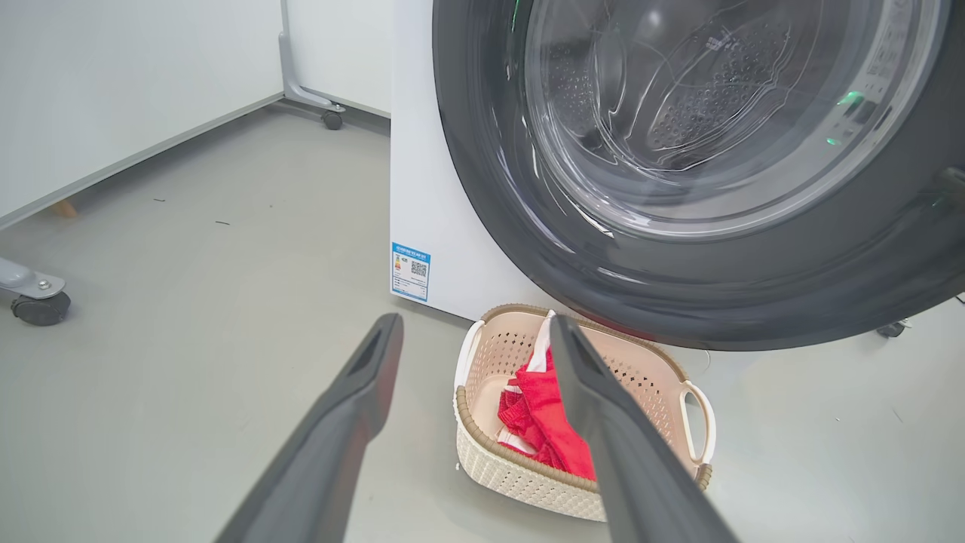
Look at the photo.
The estimated depth of the basket at (513, 468) from the camera is 13.9in.
The true width of the blue label at (408, 272) is 2.5in.
The camera's distance to the white washing machine at (430, 189) comes out to 18.8in.
